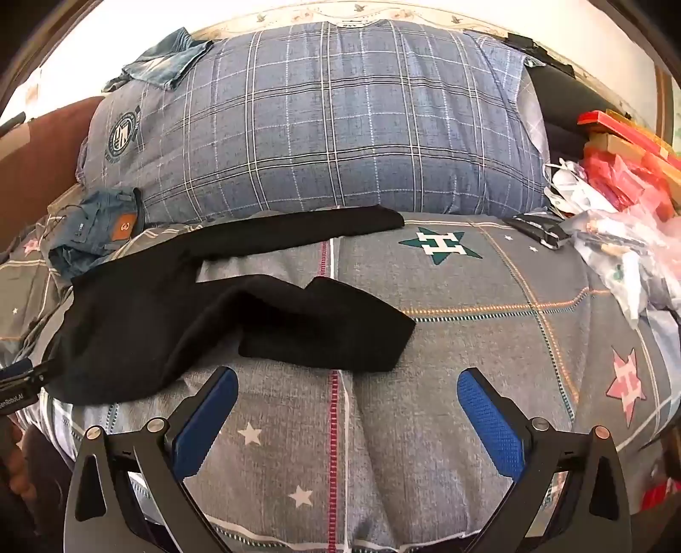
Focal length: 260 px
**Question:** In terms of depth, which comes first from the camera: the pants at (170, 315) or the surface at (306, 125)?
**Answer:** That's the pants at (170, 315).

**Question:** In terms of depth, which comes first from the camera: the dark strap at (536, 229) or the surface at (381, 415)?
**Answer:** That's the surface at (381, 415).

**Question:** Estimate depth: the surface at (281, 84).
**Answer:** About 400 millimeters.

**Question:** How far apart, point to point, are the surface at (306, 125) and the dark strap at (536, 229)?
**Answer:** It comes to 467 millimeters.

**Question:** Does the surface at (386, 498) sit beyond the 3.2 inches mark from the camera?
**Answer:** yes

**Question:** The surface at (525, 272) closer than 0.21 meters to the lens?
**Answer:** no

